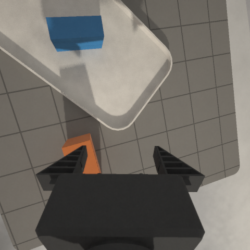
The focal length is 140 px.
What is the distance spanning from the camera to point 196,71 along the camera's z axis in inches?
10.49

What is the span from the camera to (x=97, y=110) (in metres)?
0.227

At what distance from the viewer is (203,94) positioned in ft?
0.904

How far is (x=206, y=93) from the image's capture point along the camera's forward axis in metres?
0.277

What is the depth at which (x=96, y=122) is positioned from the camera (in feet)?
0.762

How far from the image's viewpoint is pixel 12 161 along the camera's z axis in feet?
0.682

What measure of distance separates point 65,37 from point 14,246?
320mm

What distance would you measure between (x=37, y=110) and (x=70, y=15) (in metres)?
0.143

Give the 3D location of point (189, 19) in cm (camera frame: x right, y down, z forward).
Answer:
(11.0, -18.2, 25.1)

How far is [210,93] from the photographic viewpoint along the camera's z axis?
27.9 centimetres

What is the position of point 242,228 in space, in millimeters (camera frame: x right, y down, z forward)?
(272, 240, 344)

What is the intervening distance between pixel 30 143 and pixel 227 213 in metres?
0.419

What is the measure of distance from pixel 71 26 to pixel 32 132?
154 millimetres

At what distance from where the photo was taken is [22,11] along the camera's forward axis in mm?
188

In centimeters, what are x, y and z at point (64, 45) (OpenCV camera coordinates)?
(-8.1, -10.6, 18.8)

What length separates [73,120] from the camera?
223 millimetres
